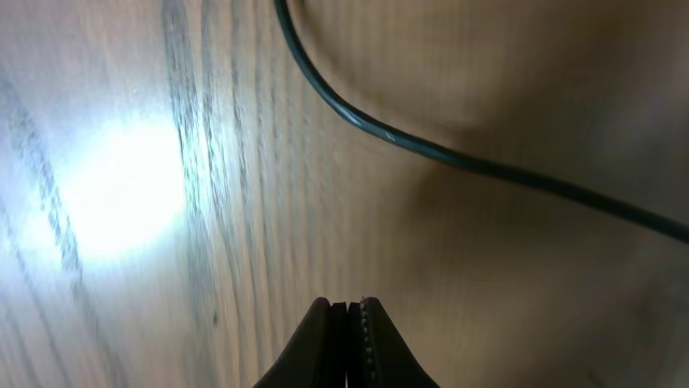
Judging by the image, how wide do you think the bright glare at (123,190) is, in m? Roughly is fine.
0.05 m
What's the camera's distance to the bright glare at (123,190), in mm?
134 mm
